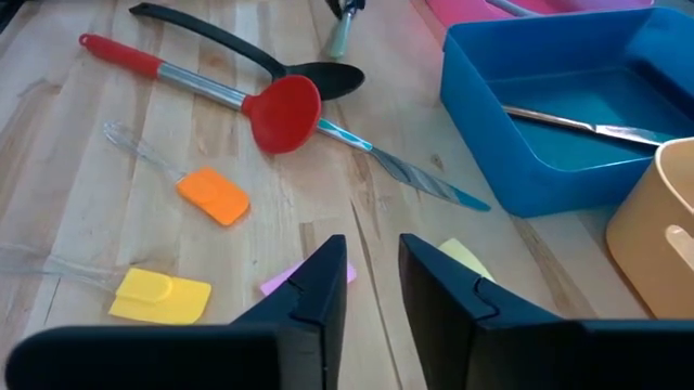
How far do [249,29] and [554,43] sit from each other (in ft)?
1.145

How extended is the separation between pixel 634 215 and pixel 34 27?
0.646 meters

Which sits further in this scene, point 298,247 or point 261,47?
point 261,47

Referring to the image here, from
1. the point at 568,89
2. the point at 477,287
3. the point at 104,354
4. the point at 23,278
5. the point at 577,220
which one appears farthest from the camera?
the point at 568,89

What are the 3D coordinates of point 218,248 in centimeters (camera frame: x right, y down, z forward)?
(-9.2, 4.1, 25.5)

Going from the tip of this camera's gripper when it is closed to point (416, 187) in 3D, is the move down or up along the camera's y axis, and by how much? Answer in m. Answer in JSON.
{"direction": "up", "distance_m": 0.022}

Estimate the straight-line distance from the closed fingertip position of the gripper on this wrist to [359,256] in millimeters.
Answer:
148

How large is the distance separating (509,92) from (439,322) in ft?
1.180

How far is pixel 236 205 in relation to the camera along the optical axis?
27.3cm

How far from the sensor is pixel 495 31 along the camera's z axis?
1.102ft

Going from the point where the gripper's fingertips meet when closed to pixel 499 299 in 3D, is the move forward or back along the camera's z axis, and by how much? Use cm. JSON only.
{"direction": "back", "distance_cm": 4.2}

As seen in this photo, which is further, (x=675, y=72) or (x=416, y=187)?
(x=675, y=72)

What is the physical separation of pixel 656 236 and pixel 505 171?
0.315 feet

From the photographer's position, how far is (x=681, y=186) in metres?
0.275

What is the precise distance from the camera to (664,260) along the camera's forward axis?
0.205 meters

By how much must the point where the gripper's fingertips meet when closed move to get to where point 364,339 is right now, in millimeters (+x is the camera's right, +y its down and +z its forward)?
(1, 74, 111)

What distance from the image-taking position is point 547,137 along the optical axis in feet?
1.098

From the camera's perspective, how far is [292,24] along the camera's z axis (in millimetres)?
450

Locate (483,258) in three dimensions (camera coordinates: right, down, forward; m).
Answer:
(0.100, 0.048, 0.256)

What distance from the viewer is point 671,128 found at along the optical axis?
343mm

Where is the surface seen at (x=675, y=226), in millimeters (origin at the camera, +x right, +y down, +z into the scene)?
(185, 20, 196)

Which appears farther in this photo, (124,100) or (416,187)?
(124,100)

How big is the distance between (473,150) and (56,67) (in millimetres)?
447

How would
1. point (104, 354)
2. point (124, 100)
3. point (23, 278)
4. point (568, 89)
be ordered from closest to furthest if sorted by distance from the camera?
point (104, 354)
point (23, 278)
point (124, 100)
point (568, 89)

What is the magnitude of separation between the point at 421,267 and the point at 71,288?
0.256 metres

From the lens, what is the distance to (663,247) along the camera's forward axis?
20.5 cm

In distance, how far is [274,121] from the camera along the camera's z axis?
0.304 m
